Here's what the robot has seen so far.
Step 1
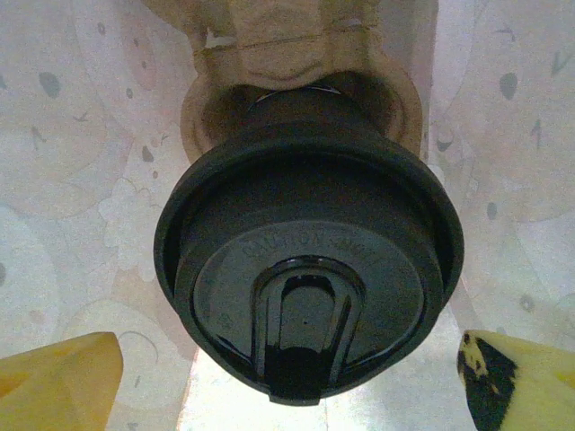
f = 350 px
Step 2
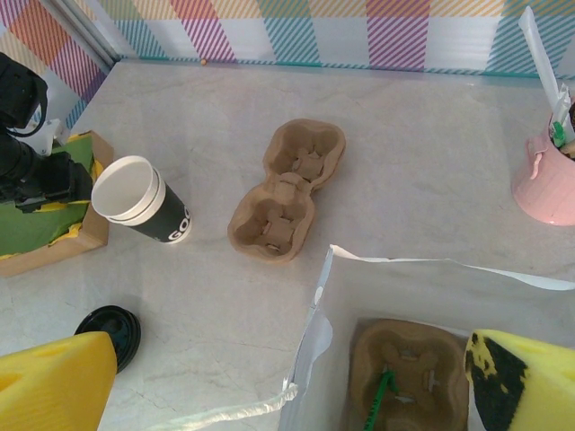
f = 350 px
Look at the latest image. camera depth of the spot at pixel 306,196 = 17.7 inches.
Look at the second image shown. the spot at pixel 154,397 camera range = 17.3 inches.
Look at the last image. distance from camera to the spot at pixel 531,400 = 2.7 inches.
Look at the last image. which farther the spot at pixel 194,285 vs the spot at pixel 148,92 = The spot at pixel 148,92.
